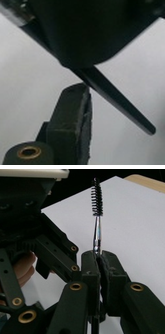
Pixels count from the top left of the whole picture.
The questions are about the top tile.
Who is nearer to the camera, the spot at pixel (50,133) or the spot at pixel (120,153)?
The spot at pixel (50,133).
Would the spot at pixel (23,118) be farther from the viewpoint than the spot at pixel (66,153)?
Yep.
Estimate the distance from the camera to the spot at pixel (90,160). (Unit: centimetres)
Roughly 23.4 centimetres.
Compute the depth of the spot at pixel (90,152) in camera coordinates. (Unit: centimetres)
Roughly 23.9 centimetres.
